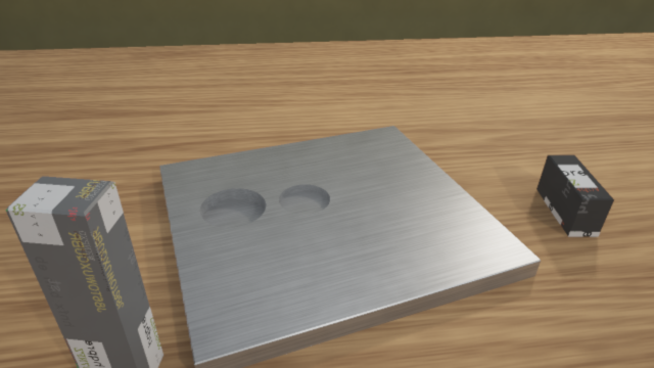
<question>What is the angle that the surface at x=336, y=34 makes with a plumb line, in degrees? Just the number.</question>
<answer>0</answer>
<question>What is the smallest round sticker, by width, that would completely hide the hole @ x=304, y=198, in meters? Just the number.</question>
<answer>0.033</answer>
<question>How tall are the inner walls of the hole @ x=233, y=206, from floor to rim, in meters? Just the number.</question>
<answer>0.009</answer>
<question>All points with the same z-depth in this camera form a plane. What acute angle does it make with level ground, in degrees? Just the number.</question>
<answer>56</answer>
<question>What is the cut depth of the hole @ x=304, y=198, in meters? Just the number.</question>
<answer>0.006</answer>
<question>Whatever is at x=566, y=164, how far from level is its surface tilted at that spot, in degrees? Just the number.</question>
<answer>0</answer>
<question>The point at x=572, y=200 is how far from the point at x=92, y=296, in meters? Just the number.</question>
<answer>0.263</answer>
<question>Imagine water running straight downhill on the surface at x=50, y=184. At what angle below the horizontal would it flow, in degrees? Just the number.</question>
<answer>0</answer>
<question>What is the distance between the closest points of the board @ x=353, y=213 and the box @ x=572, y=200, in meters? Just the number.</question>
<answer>0.042</answer>
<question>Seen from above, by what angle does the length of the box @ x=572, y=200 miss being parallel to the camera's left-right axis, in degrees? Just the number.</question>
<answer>89</answer>
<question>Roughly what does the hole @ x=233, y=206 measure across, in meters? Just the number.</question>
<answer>0.040</answer>
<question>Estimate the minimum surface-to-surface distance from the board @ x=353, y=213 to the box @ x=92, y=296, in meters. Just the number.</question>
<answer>0.013</answer>
